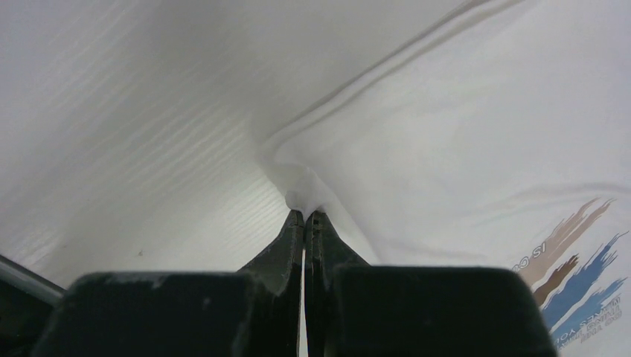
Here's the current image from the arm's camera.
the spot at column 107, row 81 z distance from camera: 16.1 centimeters.
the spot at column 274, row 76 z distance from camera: 18.1 centimeters.
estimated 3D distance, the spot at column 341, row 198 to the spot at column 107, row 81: 15.3 centimeters.
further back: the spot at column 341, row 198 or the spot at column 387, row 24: The spot at column 341, row 198.
